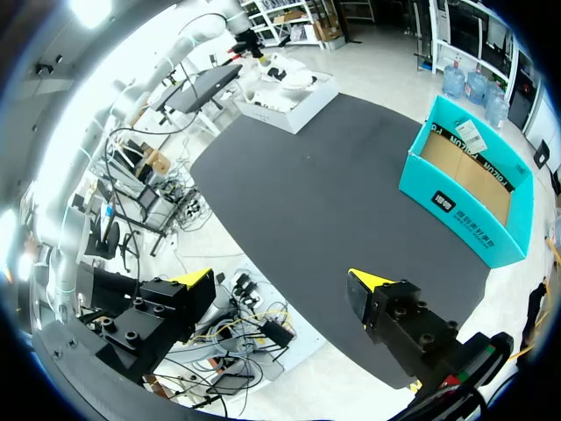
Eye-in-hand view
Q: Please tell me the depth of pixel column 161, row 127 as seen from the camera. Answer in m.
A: 2.89 metres
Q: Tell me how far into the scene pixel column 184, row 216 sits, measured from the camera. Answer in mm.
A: 1869 millimetres
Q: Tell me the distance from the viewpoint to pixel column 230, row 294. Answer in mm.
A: 1168 millimetres
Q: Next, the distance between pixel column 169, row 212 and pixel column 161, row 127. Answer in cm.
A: 227 centimetres
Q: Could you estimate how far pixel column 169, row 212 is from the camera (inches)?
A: 72 inches
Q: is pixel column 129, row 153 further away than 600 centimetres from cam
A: no
